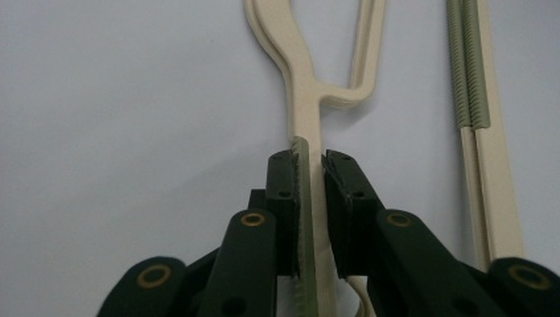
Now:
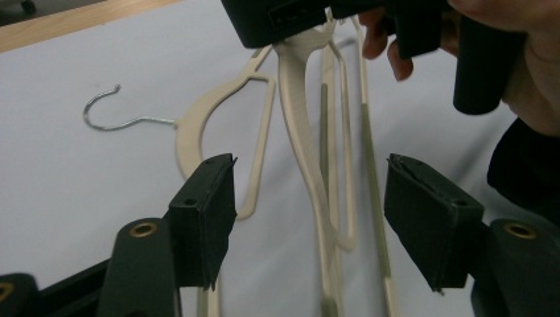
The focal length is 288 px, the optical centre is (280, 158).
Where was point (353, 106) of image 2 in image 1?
out of view
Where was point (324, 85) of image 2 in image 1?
out of view
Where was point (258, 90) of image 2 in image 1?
out of view
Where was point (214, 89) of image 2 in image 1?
out of view
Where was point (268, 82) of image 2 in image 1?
out of view
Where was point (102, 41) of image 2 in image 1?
out of view
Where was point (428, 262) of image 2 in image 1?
on the gripper
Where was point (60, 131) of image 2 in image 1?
out of view
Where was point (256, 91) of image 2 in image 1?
out of view
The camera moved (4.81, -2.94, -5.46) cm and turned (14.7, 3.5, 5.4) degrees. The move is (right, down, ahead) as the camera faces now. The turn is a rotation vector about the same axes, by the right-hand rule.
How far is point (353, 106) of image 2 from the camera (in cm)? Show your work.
Same point in image 1: out of view, so can't triangulate
Depth ≈ 27.1 cm
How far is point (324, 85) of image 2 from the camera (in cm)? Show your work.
Same point in image 1: out of view, so can't triangulate
Depth ≈ 28.3 cm
